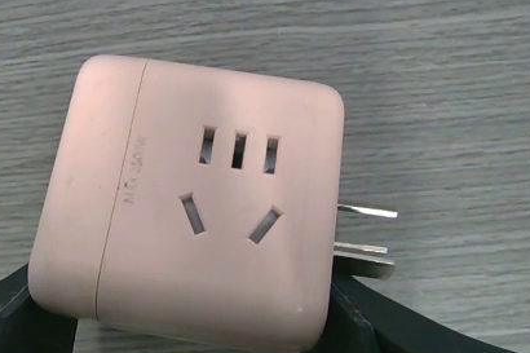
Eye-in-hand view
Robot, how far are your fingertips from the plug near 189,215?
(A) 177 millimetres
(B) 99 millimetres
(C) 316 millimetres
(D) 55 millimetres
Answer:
(D) 55 millimetres
